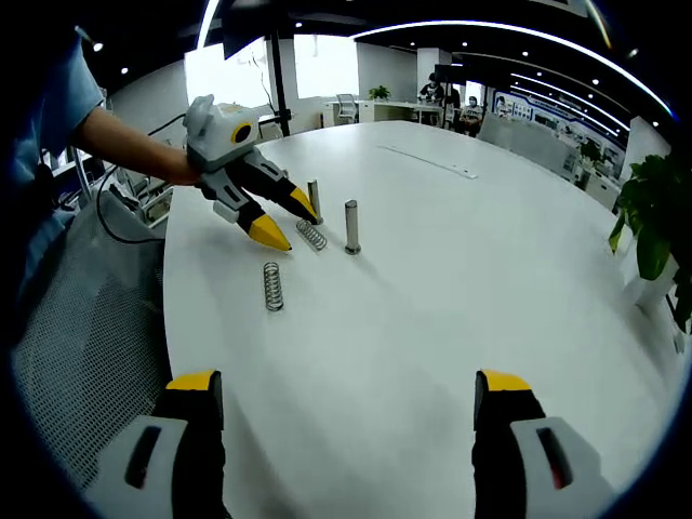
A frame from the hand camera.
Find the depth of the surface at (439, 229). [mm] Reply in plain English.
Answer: Looking through the camera, the surface at (439, 229) is about 272 mm away.
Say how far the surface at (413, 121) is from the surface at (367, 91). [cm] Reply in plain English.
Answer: In the real scene, the surface at (413, 121) and the surface at (367, 91) are separated by 174.4 cm, point to point.
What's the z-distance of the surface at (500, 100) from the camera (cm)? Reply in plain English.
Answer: Measured from the camera, the surface at (500, 100) is 326.6 cm away.
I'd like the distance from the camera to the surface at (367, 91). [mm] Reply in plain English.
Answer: The camera is separated from the surface at (367, 91) by 4159 mm.
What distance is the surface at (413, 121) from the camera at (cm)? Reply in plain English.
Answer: From where the picture was taken, the surface at (413, 121) is about 349.7 cm away.
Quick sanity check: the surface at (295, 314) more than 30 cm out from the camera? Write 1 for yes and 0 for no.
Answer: 0
